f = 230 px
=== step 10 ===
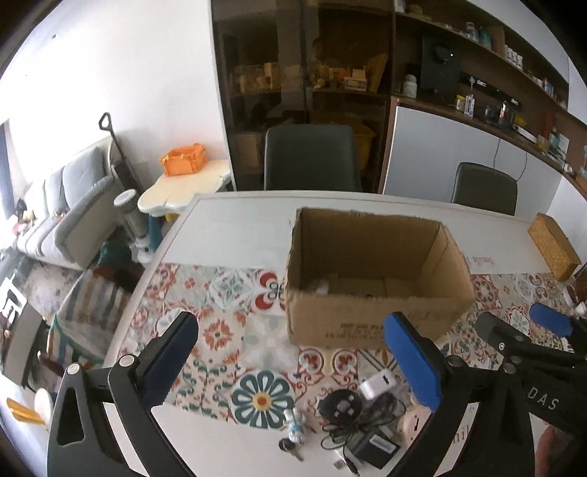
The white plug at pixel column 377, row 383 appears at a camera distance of 240 mm.
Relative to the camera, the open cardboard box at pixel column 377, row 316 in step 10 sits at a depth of 229 mm.
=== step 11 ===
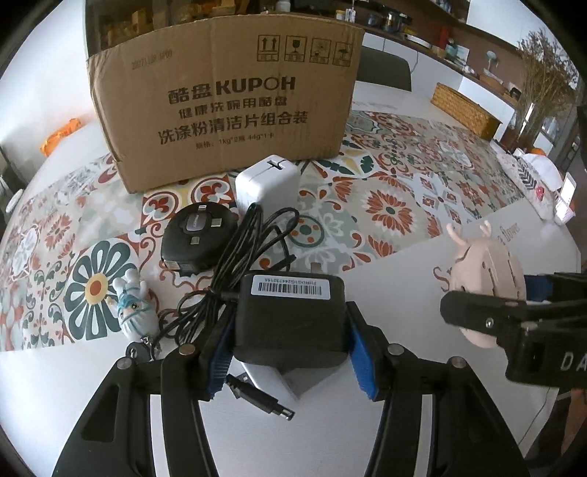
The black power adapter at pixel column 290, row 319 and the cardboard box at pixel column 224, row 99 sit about 166 mm from each other.
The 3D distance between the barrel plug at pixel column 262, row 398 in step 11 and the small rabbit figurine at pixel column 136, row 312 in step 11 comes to 85 mm.
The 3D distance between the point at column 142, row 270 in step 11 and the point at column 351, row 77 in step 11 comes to 241 mm.
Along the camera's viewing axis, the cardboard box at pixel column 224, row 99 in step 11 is 144 mm out.
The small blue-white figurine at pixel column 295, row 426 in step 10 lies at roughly 223 mm from the camera.
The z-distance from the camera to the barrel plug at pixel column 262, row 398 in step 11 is 83 mm.
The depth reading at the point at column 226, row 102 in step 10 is 945 mm.
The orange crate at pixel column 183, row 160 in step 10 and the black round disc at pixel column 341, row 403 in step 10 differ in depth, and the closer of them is the black round disc.
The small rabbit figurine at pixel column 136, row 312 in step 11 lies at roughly 105 mm from the camera.
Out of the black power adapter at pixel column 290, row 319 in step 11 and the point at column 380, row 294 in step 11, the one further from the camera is the point at column 380, row 294 in step 11.
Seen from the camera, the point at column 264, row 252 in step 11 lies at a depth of 164 mm.
